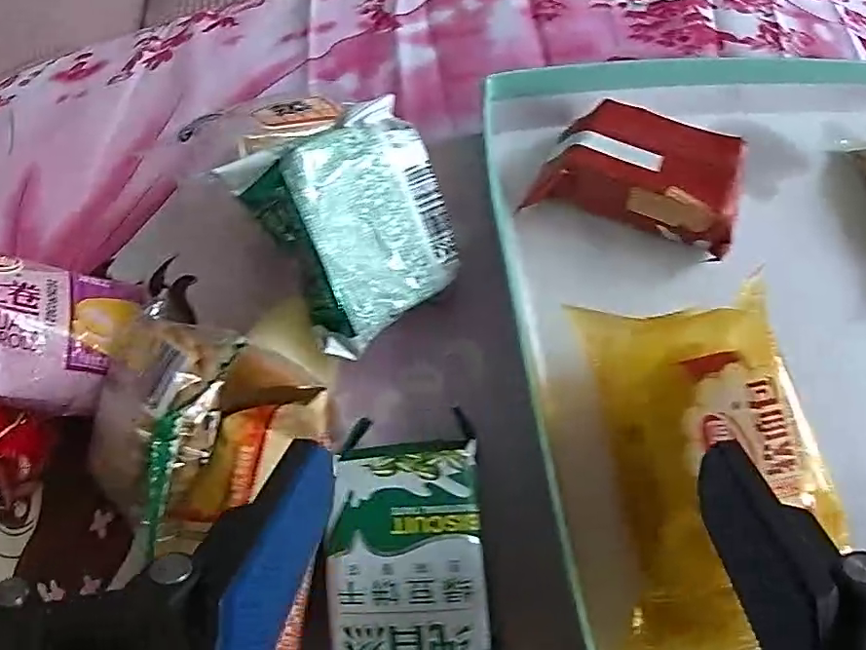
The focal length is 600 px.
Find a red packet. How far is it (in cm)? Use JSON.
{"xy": [630, 166], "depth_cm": 20.2}
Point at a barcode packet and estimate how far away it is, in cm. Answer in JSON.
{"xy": [349, 197], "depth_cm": 16.2}
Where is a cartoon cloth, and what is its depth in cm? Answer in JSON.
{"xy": [56, 161], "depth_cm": 24.3}
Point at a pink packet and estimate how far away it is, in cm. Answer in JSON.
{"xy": [24, 332], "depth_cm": 13.7}
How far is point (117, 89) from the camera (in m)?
0.274
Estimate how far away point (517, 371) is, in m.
0.191
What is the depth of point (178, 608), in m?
0.062
